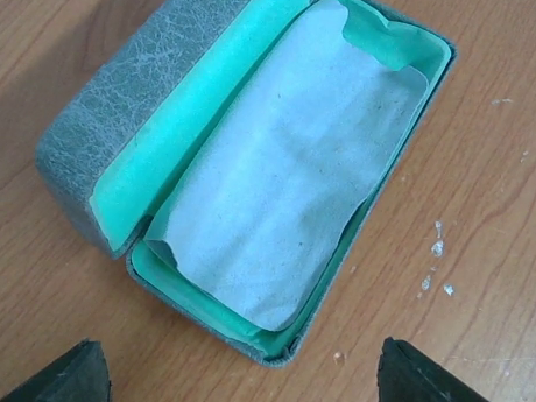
[request] Which way and how far, on each of its three axes, should the hand travel to reach the case at [117, 149]? Reply in plain English.
[reply] 2.7 cm left, 4.1 cm up and 2.0 cm forward to reach the case at [117, 149].
